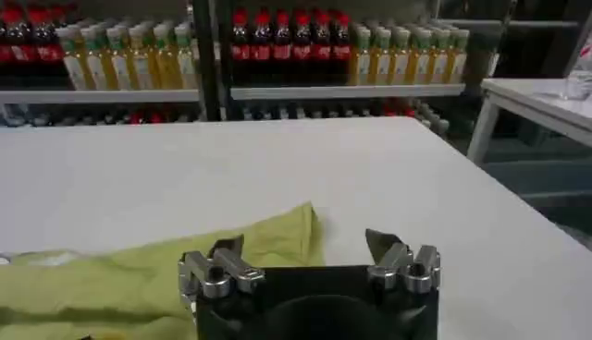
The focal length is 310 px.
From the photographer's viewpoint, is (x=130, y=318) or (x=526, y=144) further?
(x=526, y=144)

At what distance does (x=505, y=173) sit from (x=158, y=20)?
2.11 m

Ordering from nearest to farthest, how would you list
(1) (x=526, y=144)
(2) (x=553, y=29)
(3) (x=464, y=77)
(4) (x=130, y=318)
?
(4) (x=130, y=318) → (3) (x=464, y=77) → (2) (x=553, y=29) → (1) (x=526, y=144)

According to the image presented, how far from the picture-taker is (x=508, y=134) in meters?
2.30

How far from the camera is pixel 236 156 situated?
1.654 feet

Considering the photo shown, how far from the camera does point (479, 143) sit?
1.08 metres

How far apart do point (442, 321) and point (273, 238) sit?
17.5 cm

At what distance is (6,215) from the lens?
36.0 cm

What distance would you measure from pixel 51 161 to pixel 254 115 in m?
0.89

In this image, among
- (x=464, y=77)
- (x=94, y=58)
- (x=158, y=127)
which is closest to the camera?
(x=158, y=127)

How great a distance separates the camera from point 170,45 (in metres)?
1.03

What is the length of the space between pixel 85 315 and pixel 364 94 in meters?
1.06

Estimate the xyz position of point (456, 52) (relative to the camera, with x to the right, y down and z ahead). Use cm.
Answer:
(57.6, -45.5, 111.7)

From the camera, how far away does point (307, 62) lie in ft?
3.56

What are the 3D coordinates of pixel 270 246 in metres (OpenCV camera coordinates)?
(-0.031, 0.074, 0.324)

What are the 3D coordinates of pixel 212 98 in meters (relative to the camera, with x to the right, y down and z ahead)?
(-0.287, -0.254, 1.002)

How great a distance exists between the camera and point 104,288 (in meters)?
0.27

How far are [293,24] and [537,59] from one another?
1867 mm

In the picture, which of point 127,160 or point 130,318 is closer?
point 130,318

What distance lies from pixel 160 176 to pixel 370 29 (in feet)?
3.17

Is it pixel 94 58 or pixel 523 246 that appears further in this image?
pixel 94 58

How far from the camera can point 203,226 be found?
1.154ft

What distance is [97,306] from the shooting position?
0.820 feet
